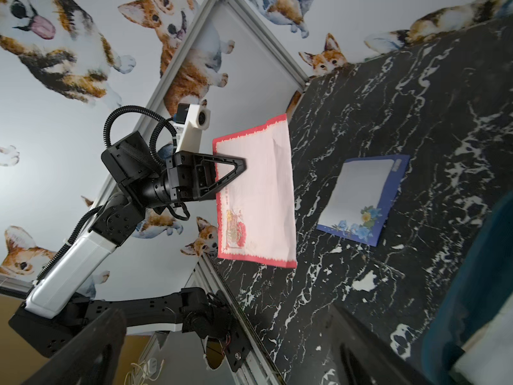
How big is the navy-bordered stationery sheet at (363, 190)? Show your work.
Actual size ~ 16.7 cm
Endpoints: (345, 238), (377, 156)
Apparent size = sqrt((377 - 345)**2 + (238 - 156)**2) = 88 px
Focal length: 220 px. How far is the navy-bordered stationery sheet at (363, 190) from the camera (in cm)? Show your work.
Depth = focal length * actual size / apparent size = 220 * 16.7 / 88 = 41.8 cm
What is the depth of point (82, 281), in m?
0.37
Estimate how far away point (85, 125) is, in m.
0.63
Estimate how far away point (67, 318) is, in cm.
40.1
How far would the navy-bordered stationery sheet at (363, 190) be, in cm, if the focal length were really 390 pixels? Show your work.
Depth = focal length * actual size / apparent size = 390 * 16.7 / 88 = 74.0 cm
